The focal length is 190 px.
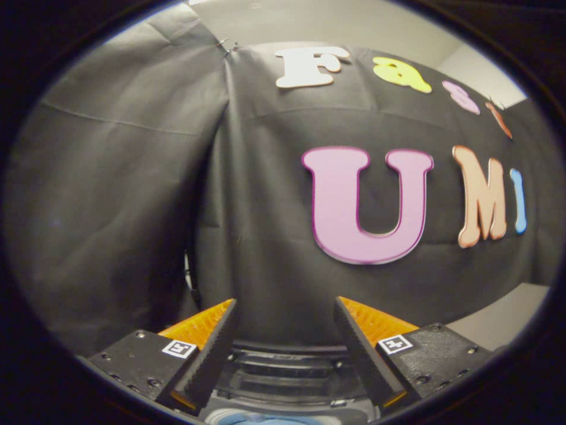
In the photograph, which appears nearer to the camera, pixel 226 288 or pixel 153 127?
pixel 153 127

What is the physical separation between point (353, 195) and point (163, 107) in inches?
18.38

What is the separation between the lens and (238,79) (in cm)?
47.1

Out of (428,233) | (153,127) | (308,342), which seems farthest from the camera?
(308,342)

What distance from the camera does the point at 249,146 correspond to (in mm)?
457

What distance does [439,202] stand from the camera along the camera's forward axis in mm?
351

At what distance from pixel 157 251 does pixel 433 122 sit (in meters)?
0.752

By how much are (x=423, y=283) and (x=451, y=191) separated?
273mm

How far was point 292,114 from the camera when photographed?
0.442 m

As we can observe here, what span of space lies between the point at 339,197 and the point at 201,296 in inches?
16.98

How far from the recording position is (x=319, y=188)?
0.418m

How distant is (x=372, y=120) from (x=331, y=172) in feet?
0.658

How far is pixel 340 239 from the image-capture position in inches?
15.90

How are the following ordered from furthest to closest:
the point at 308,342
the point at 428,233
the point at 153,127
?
the point at 308,342, the point at 428,233, the point at 153,127

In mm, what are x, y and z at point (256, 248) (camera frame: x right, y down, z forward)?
(-62, 94, 436)

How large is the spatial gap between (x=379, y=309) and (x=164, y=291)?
488 mm

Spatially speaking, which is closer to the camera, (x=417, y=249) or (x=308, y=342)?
(x=417, y=249)

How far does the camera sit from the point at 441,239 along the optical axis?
347mm

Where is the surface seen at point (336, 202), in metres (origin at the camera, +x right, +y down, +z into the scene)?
(0.115, -0.025, 0.408)

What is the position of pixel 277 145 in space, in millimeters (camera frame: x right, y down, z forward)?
(-15, -189, 449)

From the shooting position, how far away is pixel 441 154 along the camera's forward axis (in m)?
0.350

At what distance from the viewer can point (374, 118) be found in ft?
1.294

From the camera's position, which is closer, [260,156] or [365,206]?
[365,206]
